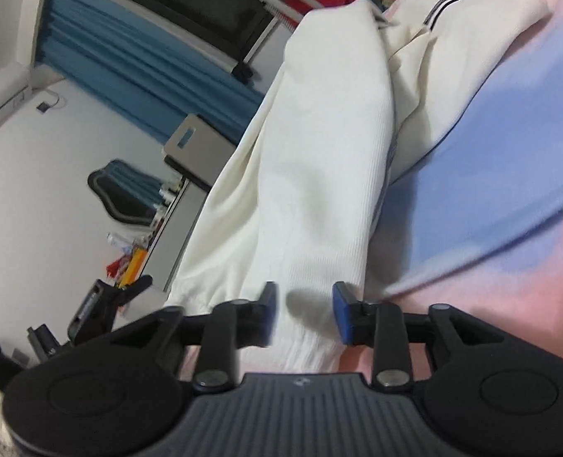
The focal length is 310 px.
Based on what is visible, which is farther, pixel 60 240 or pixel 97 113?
pixel 97 113

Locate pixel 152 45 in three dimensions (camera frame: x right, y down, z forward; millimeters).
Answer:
(-792, -1076, 1494)

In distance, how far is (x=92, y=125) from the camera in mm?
1860

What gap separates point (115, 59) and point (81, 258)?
1182 millimetres

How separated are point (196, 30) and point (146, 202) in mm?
1091

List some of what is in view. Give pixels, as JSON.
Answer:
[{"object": "pants", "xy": [319, 157]}]

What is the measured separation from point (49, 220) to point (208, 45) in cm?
138.4

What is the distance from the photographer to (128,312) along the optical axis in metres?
1.113

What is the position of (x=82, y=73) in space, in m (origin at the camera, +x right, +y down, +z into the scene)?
(-1.386, -1.037, 1.594)

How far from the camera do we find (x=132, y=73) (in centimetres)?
150.8

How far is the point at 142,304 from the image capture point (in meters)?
1.168

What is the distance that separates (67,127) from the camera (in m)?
1.734

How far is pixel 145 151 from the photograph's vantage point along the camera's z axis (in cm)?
198.0

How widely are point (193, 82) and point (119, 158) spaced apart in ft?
2.605

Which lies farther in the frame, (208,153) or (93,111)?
(93,111)

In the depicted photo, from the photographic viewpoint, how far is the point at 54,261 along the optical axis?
1.390 meters

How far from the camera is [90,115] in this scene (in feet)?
6.146
